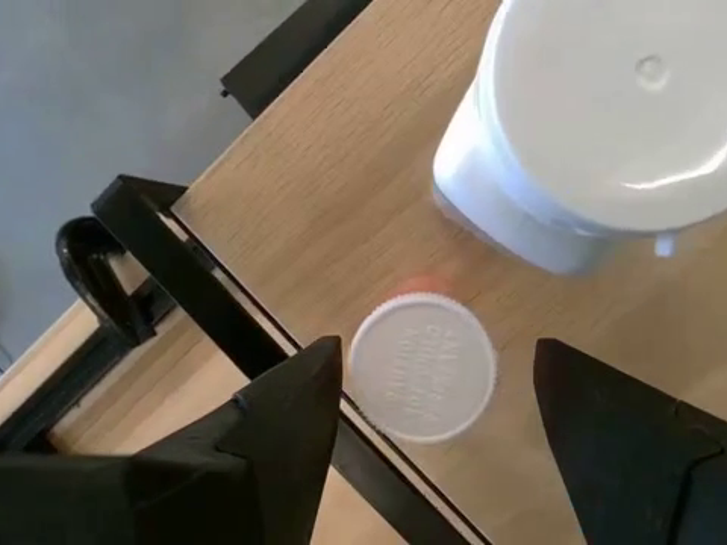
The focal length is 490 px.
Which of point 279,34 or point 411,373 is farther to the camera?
point 279,34

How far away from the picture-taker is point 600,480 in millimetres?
76

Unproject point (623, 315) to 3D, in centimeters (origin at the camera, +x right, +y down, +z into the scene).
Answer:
(7.7, 1.3, 13.8)

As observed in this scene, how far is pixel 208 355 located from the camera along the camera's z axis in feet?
1.043

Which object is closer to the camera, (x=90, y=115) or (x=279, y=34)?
(x=279, y=34)

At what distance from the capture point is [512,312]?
0.143 m

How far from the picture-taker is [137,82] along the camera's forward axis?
3.908 feet

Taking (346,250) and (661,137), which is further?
(346,250)

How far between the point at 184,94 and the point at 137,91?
116mm

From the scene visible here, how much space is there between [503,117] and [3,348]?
1.571 meters

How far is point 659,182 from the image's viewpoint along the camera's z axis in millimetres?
57

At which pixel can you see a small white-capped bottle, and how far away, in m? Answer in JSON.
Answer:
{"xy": [423, 368], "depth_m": 0.096}

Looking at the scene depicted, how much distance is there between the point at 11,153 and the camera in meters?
1.257

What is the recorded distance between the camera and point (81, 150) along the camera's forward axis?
1.229m

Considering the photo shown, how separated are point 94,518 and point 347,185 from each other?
0.117 metres

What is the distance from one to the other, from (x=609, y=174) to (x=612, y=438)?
0.135 feet

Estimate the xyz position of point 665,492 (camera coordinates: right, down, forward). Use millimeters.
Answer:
(39, 29, 60)

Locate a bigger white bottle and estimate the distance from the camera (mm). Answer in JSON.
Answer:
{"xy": [627, 129], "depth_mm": 57}

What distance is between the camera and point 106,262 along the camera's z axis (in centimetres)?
29.9
